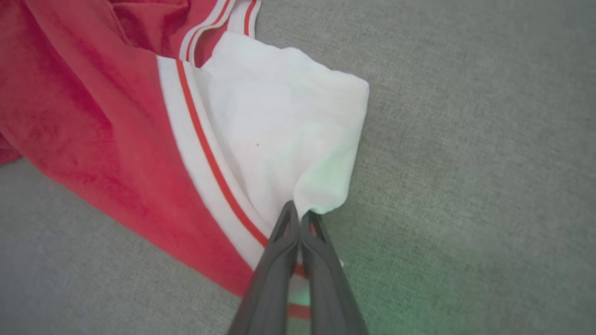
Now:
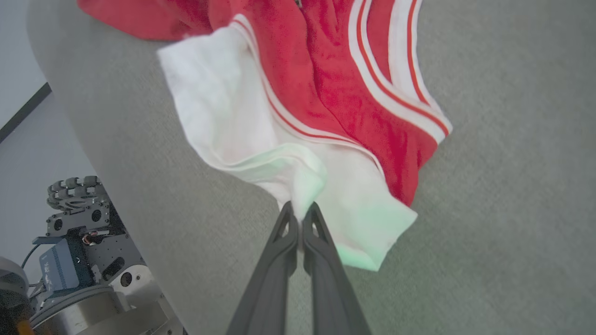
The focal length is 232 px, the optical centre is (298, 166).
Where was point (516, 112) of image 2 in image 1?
[422, 94]
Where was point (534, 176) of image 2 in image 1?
[472, 168]
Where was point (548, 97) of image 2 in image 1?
[454, 63]
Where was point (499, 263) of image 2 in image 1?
[469, 305]
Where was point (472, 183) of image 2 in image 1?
[399, 205]
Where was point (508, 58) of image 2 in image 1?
[394, 34]
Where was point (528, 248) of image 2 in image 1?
[498, 270]
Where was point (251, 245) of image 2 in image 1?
out of view
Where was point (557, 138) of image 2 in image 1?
[482, 109]
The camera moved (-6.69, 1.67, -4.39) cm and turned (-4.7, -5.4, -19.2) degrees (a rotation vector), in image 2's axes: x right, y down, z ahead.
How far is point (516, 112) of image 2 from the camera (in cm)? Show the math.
In image 1: (422, 94)
Lens distortion: too large to triangulate
Depth: about 17.0 cm
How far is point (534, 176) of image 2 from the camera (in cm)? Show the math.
In image 1: (472, 168)
Lens distortion: too large to triangulate
Depth: about 15.7 cm
